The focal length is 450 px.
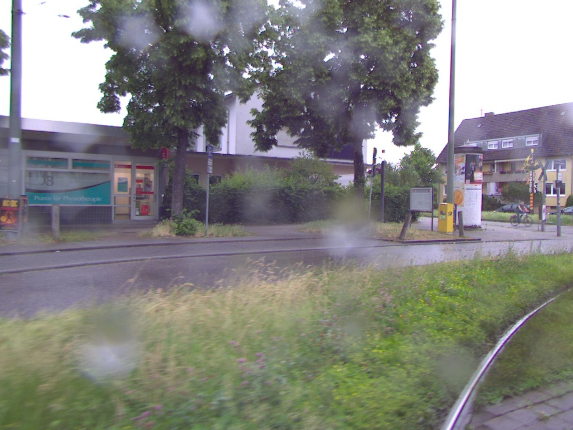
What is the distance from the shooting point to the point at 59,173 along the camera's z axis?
18235 millimetres

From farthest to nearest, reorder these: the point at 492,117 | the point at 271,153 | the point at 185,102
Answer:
1. the point at 492,117
2. the point at 271,153
3. the point at 185,102

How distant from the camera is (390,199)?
25.8 meters

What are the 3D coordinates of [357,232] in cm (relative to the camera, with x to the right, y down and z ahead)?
(266, 62, 1681)

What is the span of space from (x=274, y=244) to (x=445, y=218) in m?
9.76

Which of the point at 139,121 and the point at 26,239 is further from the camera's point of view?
the point at 139,121

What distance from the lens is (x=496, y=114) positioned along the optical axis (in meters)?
62.5

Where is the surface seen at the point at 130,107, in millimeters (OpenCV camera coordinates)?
(-5136, -3415, 14547)

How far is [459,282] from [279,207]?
15.5 metres

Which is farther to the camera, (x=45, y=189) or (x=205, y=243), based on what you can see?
(x=45, y=189)

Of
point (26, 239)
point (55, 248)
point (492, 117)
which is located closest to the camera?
point (55, 248)

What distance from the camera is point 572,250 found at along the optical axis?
1141cm

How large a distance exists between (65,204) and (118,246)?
320 inches

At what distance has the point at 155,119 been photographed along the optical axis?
1373 centimetres

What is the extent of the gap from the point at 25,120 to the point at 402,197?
1941 centimetres

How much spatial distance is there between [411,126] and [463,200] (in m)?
6.10

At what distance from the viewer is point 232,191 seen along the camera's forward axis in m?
20.9

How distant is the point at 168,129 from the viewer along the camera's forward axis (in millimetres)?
16126

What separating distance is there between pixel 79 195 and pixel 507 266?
53.7ft

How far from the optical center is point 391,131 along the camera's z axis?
65.8ft

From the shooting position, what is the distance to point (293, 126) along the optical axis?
19510mm

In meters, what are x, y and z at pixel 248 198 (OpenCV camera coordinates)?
(-1.80, -0.78, 21.20)
